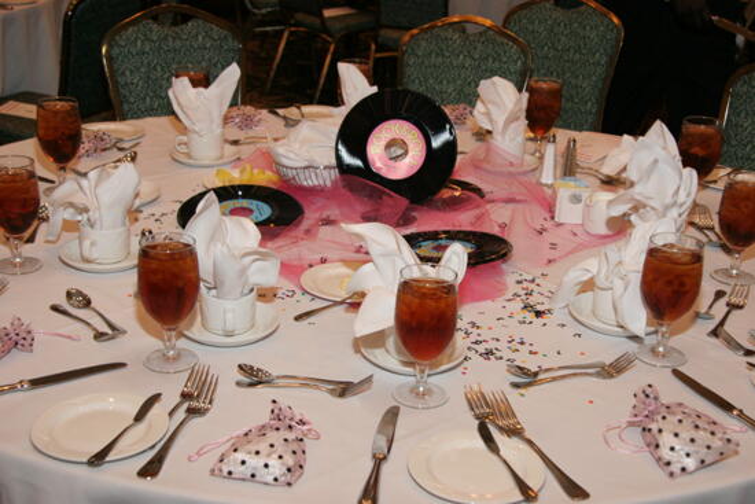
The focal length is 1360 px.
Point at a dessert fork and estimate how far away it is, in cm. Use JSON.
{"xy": [600, 372], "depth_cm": 171.1}
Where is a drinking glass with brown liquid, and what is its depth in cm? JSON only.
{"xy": [669, 290], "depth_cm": 168.6}
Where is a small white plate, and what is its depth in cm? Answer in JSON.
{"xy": [96, 427], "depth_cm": 155.0}
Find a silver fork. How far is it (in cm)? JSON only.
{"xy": [326, 389], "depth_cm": 165.0}
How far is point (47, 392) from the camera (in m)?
1.631
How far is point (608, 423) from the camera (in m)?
1.607
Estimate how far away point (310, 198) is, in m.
2.219
